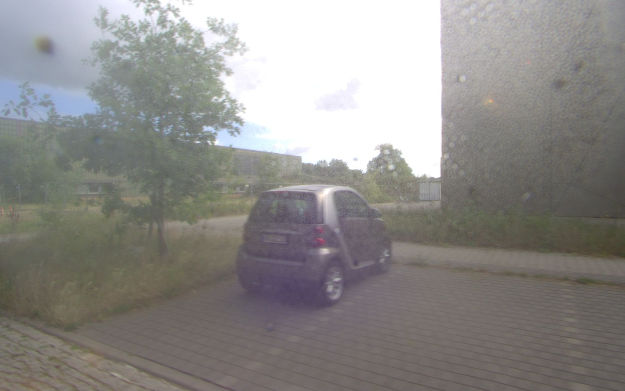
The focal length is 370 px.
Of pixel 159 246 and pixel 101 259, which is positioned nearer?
pixel 101 259

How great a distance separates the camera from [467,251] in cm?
816

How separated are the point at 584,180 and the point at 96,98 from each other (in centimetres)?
1575

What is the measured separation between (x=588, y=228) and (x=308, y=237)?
7.09 metres

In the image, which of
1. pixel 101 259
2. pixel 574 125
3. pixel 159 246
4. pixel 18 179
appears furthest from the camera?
pixel 18 179

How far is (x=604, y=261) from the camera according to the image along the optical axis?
6.84 m

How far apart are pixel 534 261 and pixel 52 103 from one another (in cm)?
897

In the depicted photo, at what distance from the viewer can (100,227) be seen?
10383 mm

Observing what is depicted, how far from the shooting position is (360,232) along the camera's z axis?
18.4 ft

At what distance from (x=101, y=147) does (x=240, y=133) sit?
9.03 ft

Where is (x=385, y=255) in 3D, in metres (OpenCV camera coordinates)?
(1.31, 1.02, 6.53)

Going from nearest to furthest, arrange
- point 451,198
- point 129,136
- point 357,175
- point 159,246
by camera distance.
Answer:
1. point 129,136
2. point 159,246
3. point 451,198
4. point 357,175

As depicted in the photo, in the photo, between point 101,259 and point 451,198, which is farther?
point 451,198

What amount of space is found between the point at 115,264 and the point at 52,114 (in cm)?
254

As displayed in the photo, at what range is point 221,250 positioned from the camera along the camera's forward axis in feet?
26.5

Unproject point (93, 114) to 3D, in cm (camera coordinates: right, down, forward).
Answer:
(-403, -144, 692)

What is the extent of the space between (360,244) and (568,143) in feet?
41.1

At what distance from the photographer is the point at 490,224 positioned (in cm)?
907

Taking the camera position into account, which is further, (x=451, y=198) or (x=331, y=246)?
(x=451, y=198)

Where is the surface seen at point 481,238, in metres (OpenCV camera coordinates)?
(4.06, 1.00, 8.72)

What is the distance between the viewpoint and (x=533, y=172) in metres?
14.4

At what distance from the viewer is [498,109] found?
15116mm

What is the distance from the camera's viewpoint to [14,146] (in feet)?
119
